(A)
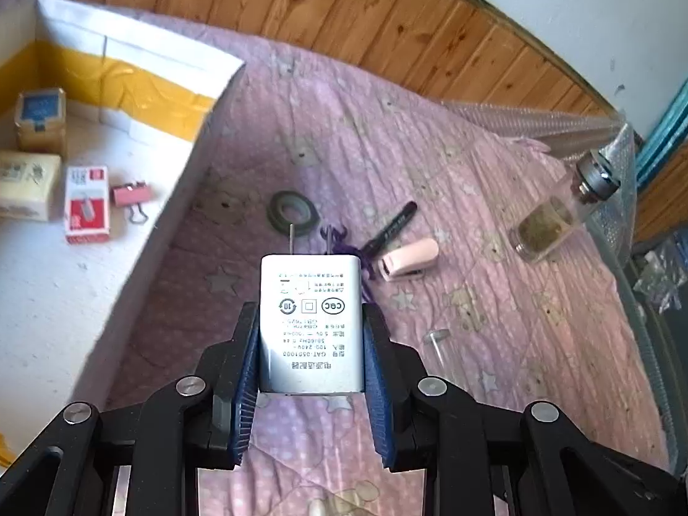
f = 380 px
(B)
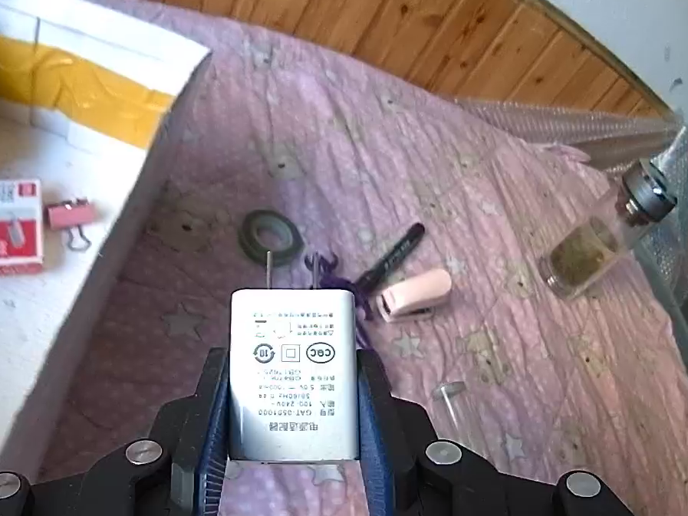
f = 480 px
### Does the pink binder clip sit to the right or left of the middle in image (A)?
left

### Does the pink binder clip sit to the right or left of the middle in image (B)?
left

